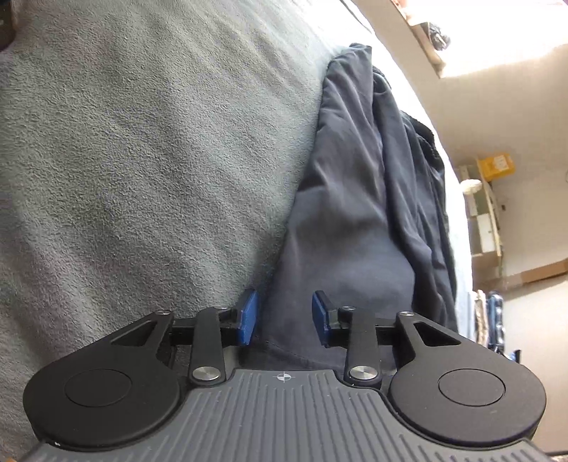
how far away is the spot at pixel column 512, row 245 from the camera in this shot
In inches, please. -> The camera is 57.6 in from the spot at pixel column 512, row 245.
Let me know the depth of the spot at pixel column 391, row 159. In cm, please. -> That's 26.6 cm.
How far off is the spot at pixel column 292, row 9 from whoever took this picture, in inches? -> Roughly 10.4 in from the viewpoint.
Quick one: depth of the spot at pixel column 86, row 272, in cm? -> The camera is 8.4 cm from the spot at pixel column 86, row 272.
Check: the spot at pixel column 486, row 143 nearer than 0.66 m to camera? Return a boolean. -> False
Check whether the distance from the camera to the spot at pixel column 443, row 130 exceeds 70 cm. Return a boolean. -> True
